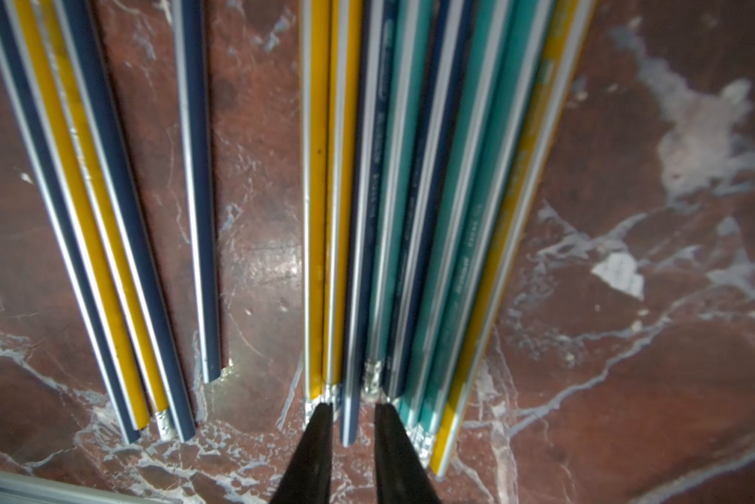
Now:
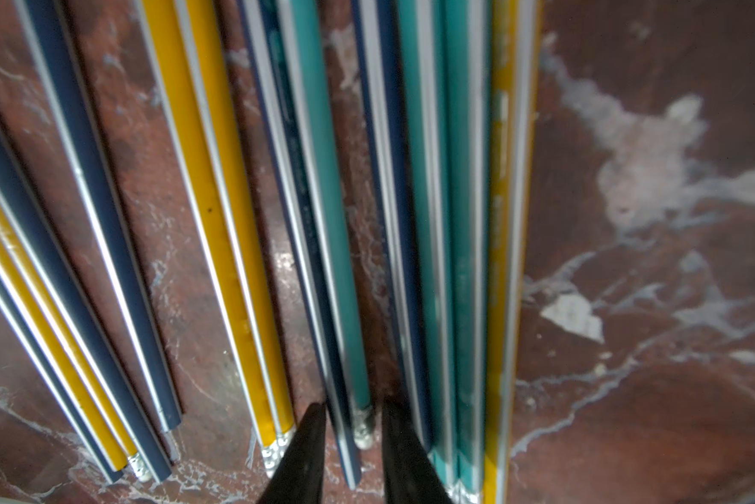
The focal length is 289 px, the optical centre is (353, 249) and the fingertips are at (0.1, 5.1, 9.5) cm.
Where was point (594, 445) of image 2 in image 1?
[621, 402]
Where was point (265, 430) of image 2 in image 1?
[313, 383]
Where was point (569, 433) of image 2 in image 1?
[600, 390]
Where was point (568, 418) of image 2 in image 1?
[602, 374]
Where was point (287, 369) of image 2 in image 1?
[343, 322]
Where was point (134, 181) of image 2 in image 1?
[228, 122]
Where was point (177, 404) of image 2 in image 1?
[219, 356]
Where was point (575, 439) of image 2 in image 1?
[605, 396]
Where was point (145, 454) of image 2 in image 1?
[176, 410]
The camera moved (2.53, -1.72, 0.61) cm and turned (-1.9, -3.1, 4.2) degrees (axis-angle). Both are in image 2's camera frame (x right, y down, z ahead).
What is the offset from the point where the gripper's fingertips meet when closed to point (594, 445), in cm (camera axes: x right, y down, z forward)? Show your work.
Match in image 1: (621, 402)
Lens distortion: small
With the camera's turn undone = (621, 402) rotated by (1.9, 3.1, -4.2) degrees = (658, 377)
Disparity in y = 377 − 445 = -68 px
Pixels from centre = 377 − 249 = 128 px
Depth = (focal length × move down − pixels from centre × move ahead) ÷ disparity = (289 × (-1.72) − 128 × 0.61) ÷ (-68) = (-497.08 − 78.08) ÷ (-68) = -575.16 ÷ (-68) = 8.5 cm
Right of the camera ≈ 7.1 cm
Down from the camera ≈ 5.4 cm
Offset = (right, down, depth) − fingertips = (7.1, 5.4, 8.5) − (0.1, 5.1, 9.5) = (7.0, 0.3, -1.0) cm
Is that point where the fingertips would close? no
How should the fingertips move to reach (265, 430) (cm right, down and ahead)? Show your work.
Match in image 1: (313, 383)
Lens distortion: small
With the camera's turn undone = (313, 383) rotated by (1.9, 3.1, -4.2) degrees = (339, 373)
Disparity in x = 339 − 265 = 74 px
Pixels from centre = 339 − 353 = -14 px
Depth = (focal length × move right − pixels from centre × move ahead) ÷ disparity = (289 × 2.53 − (-14) × 0.61) ÷ 74 = (731.17 − (-8.54)) ÷ 74 = 739.71 ÷ 74 = 10.0 cm
Right of the camera ≈ -3.1 cm
Down from the camera ≈ 5.8 cm
Offset = (right, down, depth) − fingertips = (-3.1, 5.8, 10.0) − (0.1, 5.1, 9.5) = (-3.2, 0.7, 0.5) cm
Is that point where the fingertips would close? maybe
